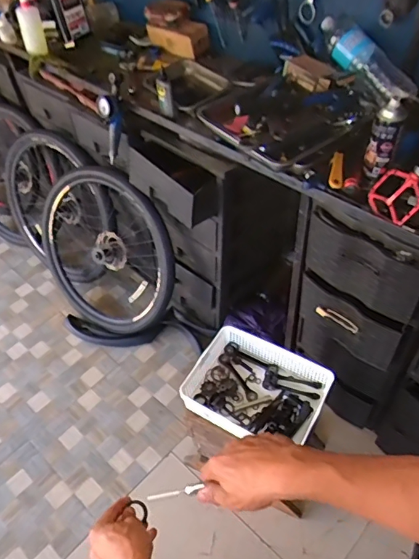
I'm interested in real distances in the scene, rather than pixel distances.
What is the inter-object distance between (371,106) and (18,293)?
1.652 m

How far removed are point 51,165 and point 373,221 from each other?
153.5 centimetres

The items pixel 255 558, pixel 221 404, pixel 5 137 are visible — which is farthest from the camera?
pixel 5 137

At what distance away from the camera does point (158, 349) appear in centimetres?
183.0

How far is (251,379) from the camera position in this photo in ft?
4.074

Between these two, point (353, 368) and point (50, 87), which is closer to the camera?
point (353, 368)

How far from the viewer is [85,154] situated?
1.791m

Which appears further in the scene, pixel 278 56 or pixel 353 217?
pixel 278 56

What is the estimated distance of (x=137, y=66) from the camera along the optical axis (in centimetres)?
153.1

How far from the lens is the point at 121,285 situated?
2107mm

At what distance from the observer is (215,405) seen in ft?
3.853

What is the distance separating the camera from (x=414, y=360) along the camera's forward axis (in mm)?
1159

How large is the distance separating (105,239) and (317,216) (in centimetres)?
95.3

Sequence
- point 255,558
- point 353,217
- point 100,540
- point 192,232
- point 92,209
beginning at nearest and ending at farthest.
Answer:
point 100,540, point 353,217, point 255,558, point 192,232, point 92,209

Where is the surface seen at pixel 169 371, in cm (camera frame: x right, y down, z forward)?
(-15.2, 35.3, 173.7)

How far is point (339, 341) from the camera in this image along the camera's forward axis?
1283mm

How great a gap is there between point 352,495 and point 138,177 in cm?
122.0

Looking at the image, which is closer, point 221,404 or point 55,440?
point 221,404

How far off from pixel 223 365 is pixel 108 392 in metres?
0.637

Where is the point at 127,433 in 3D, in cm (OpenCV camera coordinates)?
(-28.8, 53.9, 159.2)

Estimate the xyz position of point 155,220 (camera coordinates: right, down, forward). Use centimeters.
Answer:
(-18.6, -20.4, 157.8)

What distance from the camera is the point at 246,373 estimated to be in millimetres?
1262

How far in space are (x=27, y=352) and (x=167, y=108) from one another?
3.744 feet
